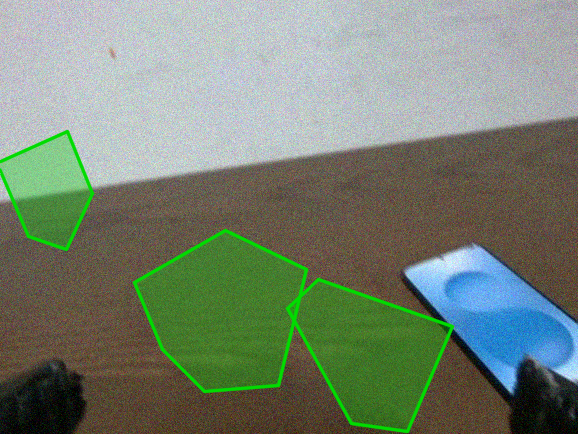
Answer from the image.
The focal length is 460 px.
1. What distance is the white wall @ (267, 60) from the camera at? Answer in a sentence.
The distance from the camera to the white wall @ (267, 60) is 56 cm.
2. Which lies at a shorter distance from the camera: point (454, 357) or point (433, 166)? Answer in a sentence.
In the comparison between point (454, 357) and point (433, 166), the closer to the camera is point (454, 357).
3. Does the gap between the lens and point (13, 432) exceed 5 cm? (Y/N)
Y
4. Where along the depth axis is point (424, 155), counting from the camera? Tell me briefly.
The scene depth at point (424, 155) is 56 cm.
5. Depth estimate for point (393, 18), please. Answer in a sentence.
The estimated depth of point (393, 18) from the camera is 54 cm.
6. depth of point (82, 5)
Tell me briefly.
In camera coordinates, point (82, 5) has a depth of 53 cm.
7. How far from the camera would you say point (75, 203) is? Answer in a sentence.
The distance between the camera and point (75, 203) comes out to 60 cm.
